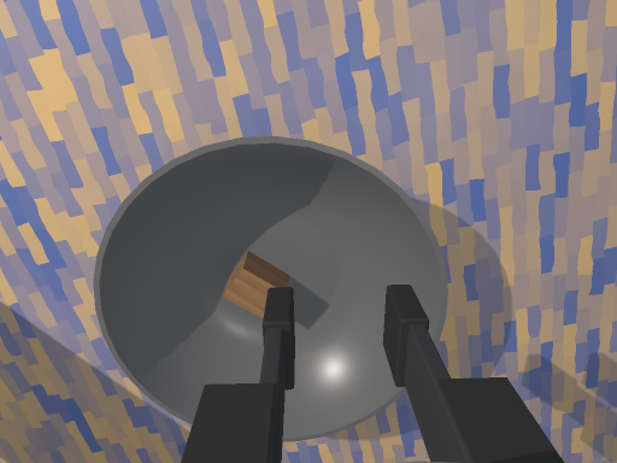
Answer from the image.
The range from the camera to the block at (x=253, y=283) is 22.9 centimetres.
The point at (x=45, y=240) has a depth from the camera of 24.6 centimetres.
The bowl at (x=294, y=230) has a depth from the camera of 24.3 centimetres.
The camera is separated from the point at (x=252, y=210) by 23.6 centimetres.
